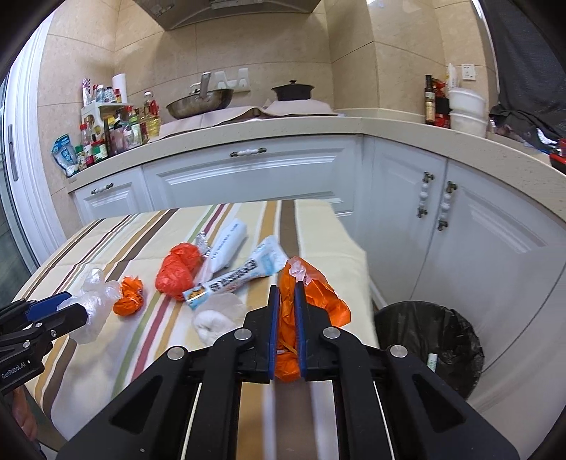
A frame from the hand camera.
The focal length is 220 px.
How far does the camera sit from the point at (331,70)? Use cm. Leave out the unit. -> 98.8
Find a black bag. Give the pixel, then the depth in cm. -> (429,340), 36.7 centimetres
